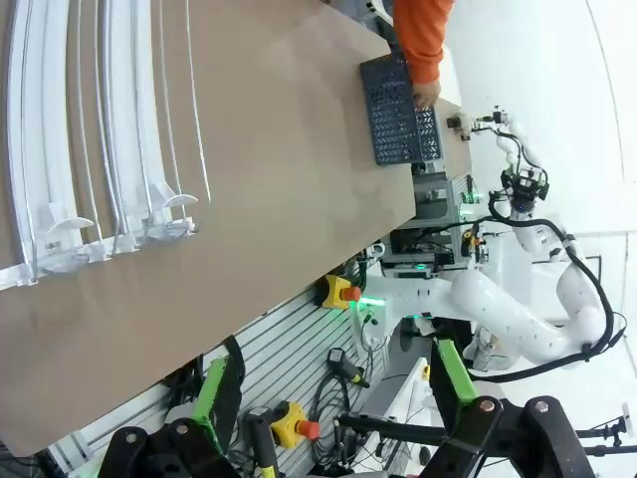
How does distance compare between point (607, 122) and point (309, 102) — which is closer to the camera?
point (309, 102)

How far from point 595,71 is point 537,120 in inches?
40.09

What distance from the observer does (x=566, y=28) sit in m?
2.888

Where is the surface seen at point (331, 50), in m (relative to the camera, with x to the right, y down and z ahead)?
(0.014, -0.471, 0.726)

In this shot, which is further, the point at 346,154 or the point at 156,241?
the point at 346,154

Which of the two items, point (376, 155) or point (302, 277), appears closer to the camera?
point (302, 277)

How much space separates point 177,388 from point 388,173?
2.504 ft

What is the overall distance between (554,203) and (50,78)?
437.6cm

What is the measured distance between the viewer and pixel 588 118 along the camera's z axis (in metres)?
3.058

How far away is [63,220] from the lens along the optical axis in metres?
0.266

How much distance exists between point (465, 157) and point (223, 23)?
2.680 meters

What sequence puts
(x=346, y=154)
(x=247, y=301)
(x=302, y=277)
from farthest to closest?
1. (x=346, y=154)
2. (x=302, y=277)
3. (x=247, y=301)

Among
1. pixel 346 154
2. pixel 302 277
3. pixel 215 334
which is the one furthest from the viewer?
pixel 346 154

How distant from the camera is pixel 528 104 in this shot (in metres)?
3.427

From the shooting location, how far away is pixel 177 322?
1.324ft

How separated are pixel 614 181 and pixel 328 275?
3.952m

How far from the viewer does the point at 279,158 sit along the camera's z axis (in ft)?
1.877

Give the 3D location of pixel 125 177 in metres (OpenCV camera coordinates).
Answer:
(-0.213, -0.085, 0.337)

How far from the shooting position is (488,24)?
3.407 metres

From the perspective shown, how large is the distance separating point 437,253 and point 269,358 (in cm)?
245.7

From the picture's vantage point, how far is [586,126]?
3099 mm

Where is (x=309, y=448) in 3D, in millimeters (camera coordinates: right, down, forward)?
(-44, 503, 860)

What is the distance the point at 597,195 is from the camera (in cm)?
318.1
